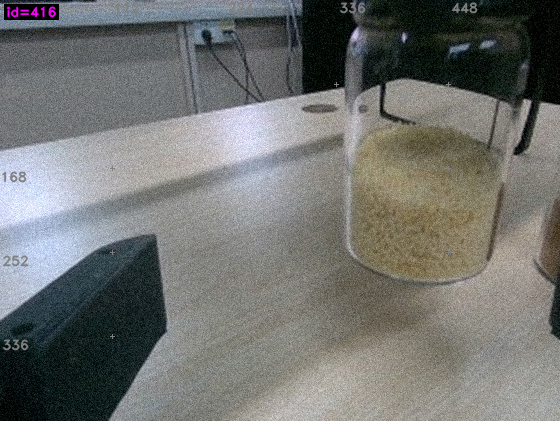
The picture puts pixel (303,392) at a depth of 158 millimetres.
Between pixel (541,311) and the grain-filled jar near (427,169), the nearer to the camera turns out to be the grain-filled jar near (427,169).
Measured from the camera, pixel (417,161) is 147 millimetres away.
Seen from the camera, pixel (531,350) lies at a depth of 167 millimetres.
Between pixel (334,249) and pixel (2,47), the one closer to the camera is pixel (334,249).
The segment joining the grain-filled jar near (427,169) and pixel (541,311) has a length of 103 millimetres.
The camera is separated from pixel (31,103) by 1440 millimetres.
